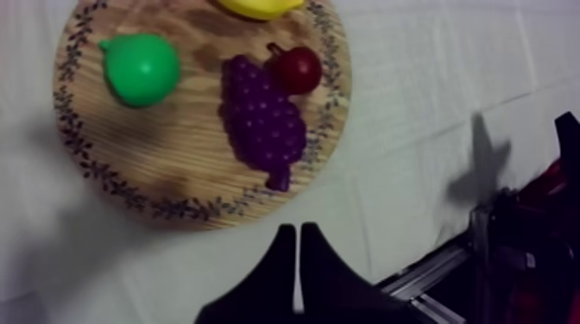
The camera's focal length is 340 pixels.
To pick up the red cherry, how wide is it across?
approx. 0.05 m

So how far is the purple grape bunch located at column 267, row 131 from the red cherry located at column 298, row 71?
approx. 0.07 m

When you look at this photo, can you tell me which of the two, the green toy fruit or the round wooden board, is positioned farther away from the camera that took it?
the round wooden board

